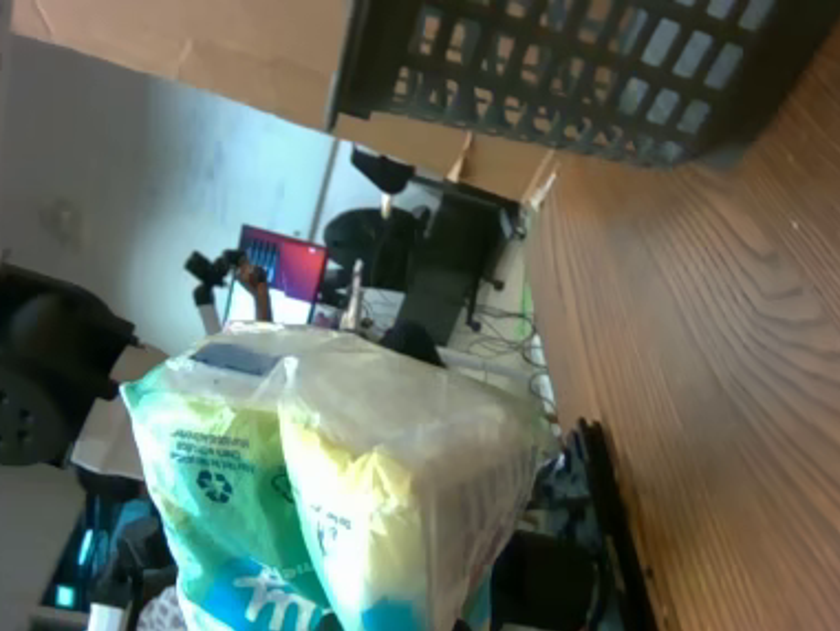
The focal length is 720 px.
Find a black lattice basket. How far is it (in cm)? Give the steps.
Position in the image: (638, 80)
Edge pixels: (338, 82), (792, 82)
Apparent span = 792 - 338 = 454 px
True span ~ 29.7 cm
Depth = focal length * true span / apparent span = 720 * 29.7 / 454 = 47.1 cm
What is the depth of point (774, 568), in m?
0.377
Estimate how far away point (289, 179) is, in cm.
377.2
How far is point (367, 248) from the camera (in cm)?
313.2
